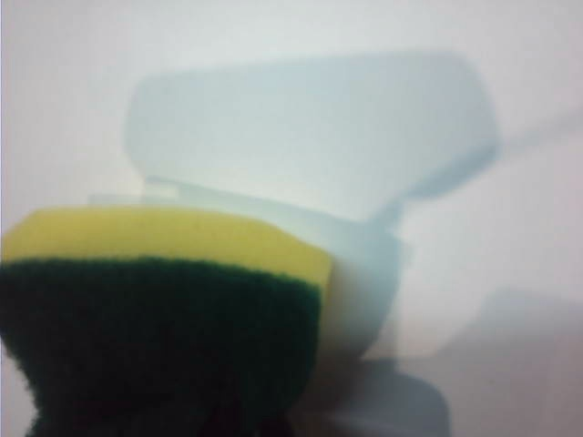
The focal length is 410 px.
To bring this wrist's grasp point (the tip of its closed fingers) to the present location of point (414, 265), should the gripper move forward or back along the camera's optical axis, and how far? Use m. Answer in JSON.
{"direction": "back", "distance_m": 0.019}

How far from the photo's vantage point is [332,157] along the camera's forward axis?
8.0cm

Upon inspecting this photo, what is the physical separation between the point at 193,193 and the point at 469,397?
70mm

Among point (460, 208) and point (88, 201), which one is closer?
point (460, 208)

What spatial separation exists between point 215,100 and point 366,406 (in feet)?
0.234

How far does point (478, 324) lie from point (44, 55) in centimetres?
11.8

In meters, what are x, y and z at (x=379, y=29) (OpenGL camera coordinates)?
(0.014, 0.033, -0.072)

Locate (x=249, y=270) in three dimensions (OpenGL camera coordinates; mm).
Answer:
(-9, -10, -79)

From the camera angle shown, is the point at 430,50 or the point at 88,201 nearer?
the point at 430,50

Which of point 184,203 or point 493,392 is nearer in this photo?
point 493,392

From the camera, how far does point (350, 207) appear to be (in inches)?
3.15

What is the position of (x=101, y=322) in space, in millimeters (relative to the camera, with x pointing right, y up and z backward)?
(-41, -22, -87)

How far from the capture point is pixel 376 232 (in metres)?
0.079

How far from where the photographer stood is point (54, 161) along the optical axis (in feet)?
0.363

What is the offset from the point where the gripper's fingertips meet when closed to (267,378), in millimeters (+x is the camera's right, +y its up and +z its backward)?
(3, 5, 13)

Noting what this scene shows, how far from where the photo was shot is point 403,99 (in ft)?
0.239

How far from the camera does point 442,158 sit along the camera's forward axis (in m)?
0.072

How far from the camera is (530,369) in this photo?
0.236 feet

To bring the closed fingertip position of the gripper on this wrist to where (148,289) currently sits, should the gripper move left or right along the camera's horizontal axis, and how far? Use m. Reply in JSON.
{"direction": "left", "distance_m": 0.021}

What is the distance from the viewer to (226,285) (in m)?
0.080

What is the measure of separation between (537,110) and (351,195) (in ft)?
0.109

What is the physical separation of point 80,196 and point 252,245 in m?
0.056

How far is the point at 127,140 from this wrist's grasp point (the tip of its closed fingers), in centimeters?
6.4

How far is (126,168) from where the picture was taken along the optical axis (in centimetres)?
10.1

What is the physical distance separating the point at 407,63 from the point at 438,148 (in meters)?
0.016
